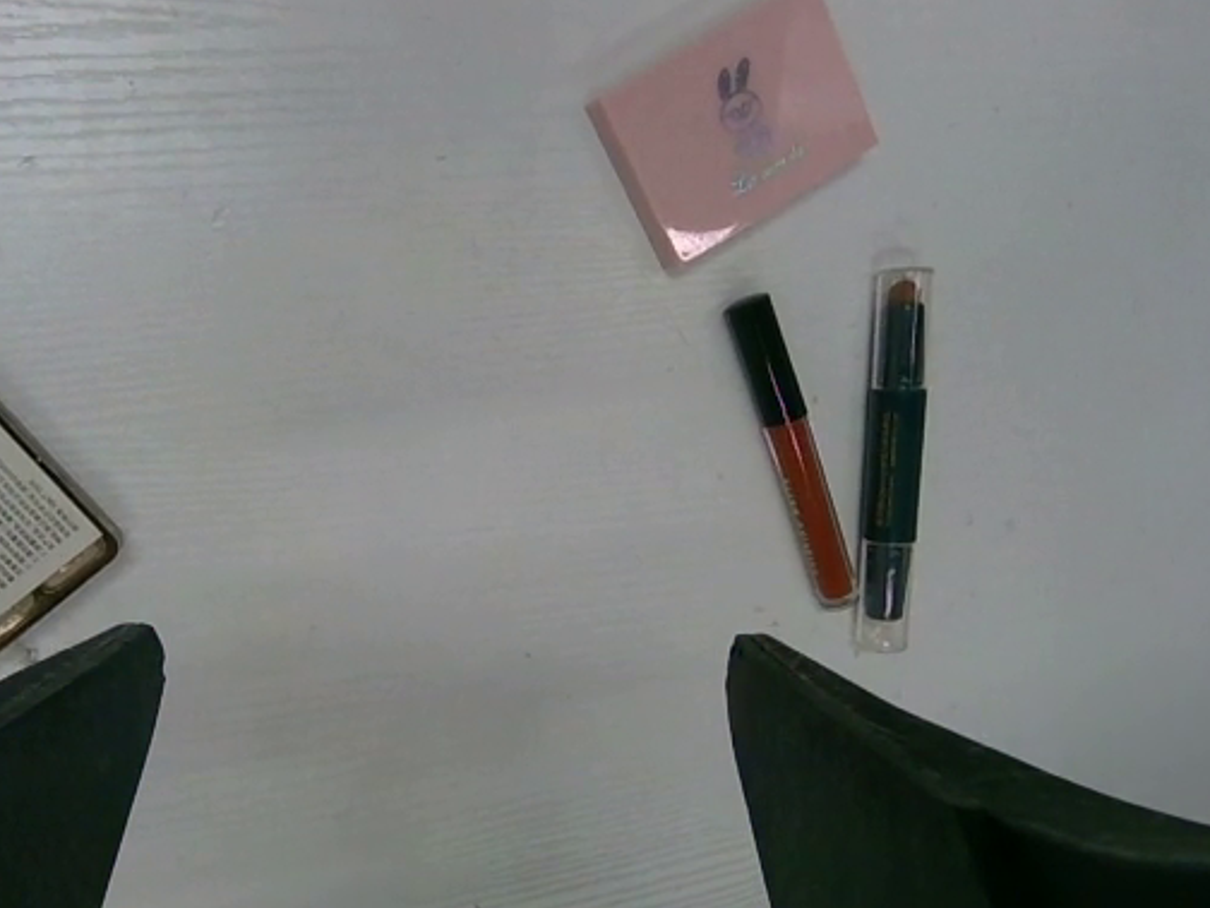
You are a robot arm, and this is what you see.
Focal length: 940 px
Input: How broad is the pink compact near (740, 123)?
Output: 52 millimetres.
